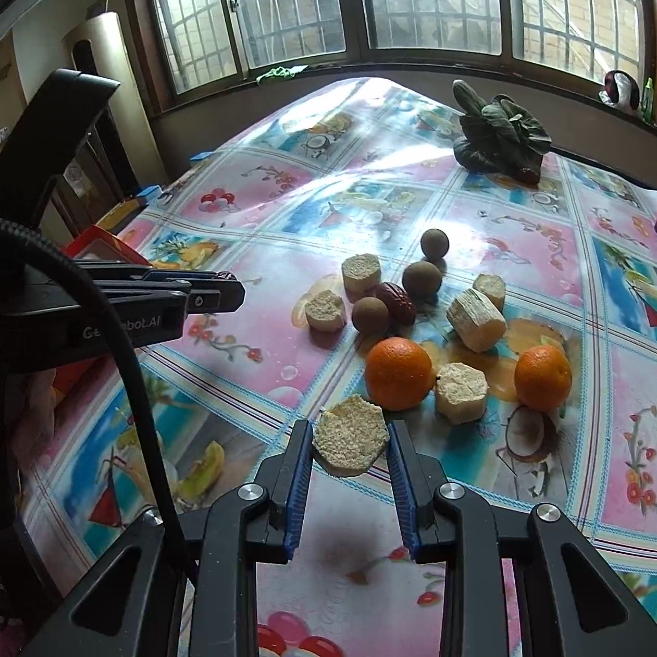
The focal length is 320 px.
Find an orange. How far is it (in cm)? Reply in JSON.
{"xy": [400, 378], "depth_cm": 14.1}
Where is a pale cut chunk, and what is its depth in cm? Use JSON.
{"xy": [351, 432], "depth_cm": 11.4}
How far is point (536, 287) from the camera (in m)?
0.202
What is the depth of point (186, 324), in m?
0.221
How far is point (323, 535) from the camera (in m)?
0.126
